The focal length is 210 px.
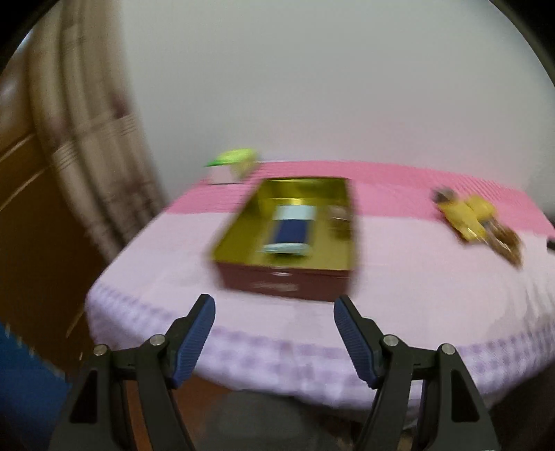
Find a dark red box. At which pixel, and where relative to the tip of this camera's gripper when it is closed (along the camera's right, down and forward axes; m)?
[288, 281], offset (0.016, 0.012, 0.097)

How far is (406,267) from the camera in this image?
0.258m

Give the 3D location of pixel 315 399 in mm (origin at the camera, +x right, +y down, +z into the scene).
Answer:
(39, 151, 156)

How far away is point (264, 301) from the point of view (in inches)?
9.83

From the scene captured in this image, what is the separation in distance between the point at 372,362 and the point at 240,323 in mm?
191

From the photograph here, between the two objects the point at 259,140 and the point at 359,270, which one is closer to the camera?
the point at 359,270

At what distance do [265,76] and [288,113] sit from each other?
0.442 ft

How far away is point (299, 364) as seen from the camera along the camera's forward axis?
18.1cm

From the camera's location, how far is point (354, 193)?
0.425 m

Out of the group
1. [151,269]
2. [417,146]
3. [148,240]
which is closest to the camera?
[151,269]

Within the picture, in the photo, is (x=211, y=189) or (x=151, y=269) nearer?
(x=151, y=269)

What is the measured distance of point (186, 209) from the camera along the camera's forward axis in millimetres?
482

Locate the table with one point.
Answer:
(399, 288)

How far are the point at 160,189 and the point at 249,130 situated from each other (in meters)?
0.546

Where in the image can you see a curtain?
[90, 132]

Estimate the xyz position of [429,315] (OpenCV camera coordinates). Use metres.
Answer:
(0.188, 0.092, 0.195)

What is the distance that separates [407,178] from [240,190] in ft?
1.402

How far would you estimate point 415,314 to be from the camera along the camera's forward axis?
0.200 metres

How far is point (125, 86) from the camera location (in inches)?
21.97

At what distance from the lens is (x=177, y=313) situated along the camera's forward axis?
24.9 cm
